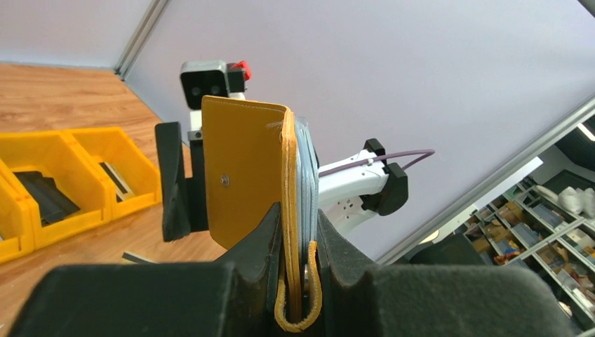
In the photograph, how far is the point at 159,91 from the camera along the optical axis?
0.97m

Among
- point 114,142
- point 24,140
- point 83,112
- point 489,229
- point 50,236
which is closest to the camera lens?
point 50,236

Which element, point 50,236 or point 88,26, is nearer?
point 50,236

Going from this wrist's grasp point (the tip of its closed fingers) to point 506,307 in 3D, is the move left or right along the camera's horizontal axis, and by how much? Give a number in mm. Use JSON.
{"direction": "right", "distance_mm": 22}

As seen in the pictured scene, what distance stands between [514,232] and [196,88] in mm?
5861

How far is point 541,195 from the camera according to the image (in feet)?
16.12

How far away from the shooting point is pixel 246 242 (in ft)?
0.31

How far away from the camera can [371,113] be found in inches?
33.07

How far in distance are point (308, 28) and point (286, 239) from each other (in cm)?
83.0

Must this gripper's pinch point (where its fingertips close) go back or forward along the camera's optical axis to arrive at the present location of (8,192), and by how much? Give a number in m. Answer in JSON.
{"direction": "forward", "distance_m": 0.253}

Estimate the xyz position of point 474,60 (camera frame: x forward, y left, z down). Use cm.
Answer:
(74.5, -42.6, -27.5)

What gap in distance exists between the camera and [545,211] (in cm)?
475.5

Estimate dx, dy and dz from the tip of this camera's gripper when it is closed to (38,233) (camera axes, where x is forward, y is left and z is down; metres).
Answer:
(0.274, 0.373, 0.069)

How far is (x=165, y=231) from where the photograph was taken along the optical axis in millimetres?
196

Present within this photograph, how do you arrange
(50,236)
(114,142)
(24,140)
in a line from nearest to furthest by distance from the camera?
(50,236), (24,140), (114,142)

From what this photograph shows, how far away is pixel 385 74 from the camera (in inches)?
31.64

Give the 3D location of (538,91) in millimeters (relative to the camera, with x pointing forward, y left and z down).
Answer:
(732, -576, -195)

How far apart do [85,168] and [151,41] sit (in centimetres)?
58.5

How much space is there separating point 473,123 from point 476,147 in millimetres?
64

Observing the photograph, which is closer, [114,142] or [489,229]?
[114,142]

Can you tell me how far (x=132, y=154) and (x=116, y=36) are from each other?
45.9 cm

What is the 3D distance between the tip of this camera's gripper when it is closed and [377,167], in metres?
0.36

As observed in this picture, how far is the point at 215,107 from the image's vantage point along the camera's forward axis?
0.600 ft

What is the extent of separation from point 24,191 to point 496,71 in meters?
0.96

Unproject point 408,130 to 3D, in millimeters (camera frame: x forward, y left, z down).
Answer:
(828, -288, -113)

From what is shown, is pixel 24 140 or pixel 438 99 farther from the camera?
pixel 438 99

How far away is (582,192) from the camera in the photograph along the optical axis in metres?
4.38
